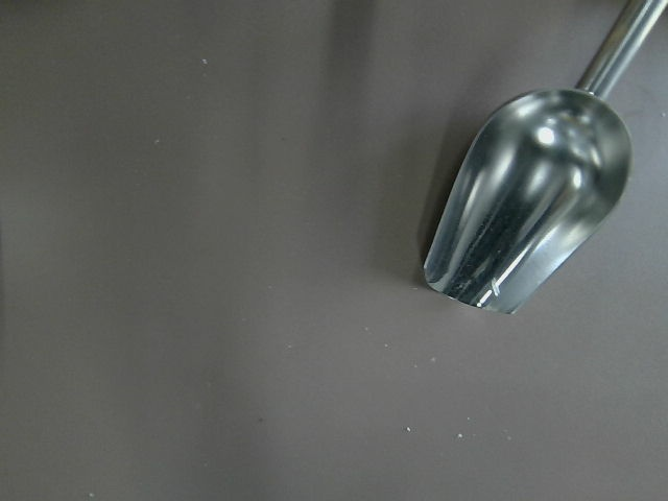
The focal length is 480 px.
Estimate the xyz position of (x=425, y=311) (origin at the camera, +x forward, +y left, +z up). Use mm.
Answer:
(336, -63, -44)

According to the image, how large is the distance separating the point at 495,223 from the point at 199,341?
20.8 centimetres

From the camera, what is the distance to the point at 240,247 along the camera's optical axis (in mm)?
317

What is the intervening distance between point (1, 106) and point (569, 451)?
45.5cm

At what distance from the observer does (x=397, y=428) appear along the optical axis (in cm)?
35.1

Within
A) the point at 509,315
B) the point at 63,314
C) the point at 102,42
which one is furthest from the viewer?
the point at 509,315

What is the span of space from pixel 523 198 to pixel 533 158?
0.083 ft

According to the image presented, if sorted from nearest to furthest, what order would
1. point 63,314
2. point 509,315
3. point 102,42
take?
point 102,42 → point 63,314 → point 509,315

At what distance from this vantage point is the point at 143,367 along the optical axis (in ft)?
1.073

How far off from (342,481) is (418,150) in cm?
24.4

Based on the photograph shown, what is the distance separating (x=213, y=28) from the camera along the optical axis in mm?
290

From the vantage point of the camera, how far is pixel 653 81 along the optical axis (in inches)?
12.52

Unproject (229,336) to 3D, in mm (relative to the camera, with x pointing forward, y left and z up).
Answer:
(328, 72, -60)

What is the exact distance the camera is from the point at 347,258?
1.062 feet

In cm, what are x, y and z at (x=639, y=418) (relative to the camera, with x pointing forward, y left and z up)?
(36.6, -23.1, -12.9)

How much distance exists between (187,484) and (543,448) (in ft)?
0.868

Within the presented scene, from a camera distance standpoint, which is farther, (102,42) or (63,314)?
(63,314)

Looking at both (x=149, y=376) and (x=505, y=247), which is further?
(x=149, y=376)

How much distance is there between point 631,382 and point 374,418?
195 mm

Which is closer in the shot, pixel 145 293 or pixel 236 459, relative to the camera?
pixel 145 293

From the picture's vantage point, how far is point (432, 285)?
0.320 metres

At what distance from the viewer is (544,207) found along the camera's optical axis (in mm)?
301

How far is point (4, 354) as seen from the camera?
0.318 metres
